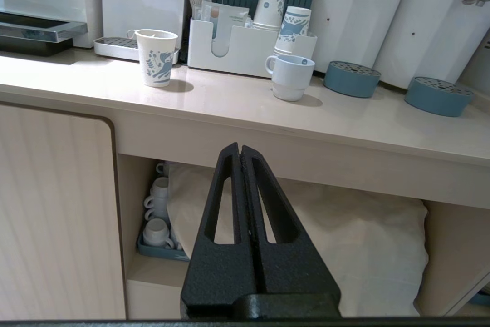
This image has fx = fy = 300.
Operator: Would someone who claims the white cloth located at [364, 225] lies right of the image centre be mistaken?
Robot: no
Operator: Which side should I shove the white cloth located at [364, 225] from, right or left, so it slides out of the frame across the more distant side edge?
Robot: right
